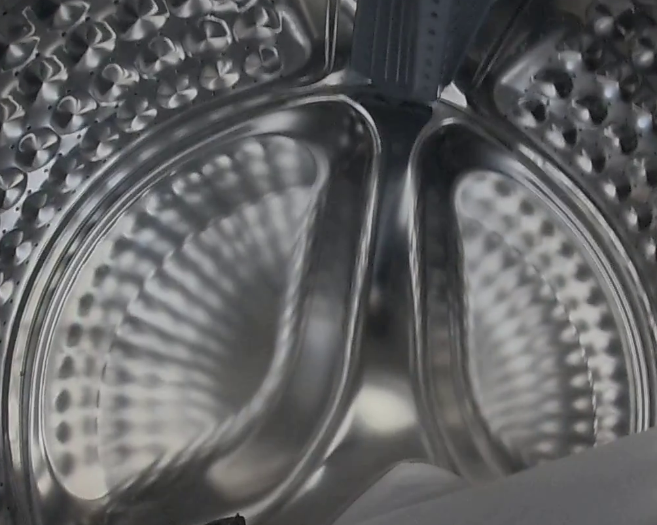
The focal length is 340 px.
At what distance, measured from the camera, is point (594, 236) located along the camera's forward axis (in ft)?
0.610

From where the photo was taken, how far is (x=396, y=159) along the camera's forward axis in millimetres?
202

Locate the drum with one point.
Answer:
[205, 340]

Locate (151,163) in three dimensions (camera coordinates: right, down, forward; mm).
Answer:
(-101, -59, 192)

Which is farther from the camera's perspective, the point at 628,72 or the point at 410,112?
the point at 410,112

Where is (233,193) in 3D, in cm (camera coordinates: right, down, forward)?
(-5.5, -4.0, 20.1)

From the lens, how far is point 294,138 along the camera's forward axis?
0.676 ft

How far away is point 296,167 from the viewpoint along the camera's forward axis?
0.670 ft

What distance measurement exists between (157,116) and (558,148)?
0.741 feet

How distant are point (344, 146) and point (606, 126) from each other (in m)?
0.148

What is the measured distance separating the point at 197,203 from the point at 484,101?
181 millimetres

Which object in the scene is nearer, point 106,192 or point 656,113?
point 656,113

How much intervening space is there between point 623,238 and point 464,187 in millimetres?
111

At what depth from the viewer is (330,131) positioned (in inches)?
8.14

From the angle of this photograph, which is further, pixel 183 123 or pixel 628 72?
pixel 183 123

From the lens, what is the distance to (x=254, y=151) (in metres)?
0.204

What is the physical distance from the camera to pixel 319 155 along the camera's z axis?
205 millimetres

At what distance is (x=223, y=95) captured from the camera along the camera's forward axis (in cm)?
18.6
